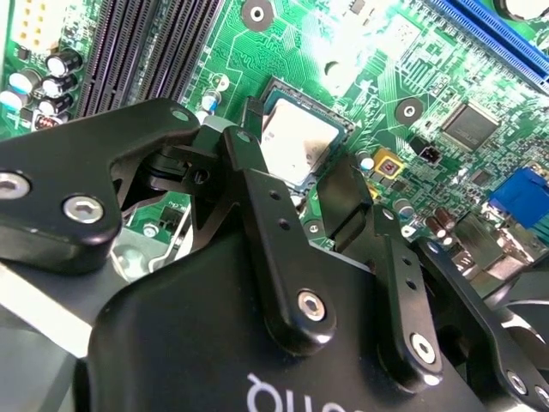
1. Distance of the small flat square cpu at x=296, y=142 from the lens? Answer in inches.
6 inches.
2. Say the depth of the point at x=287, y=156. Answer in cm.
15 centimetres.
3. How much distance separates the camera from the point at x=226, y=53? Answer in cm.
13 centimetres.
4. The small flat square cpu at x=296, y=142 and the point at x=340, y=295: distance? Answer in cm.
8 centimetres.
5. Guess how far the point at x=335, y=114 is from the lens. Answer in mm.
147 millimetres.
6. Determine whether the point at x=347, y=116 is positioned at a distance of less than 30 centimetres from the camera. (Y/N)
Y.
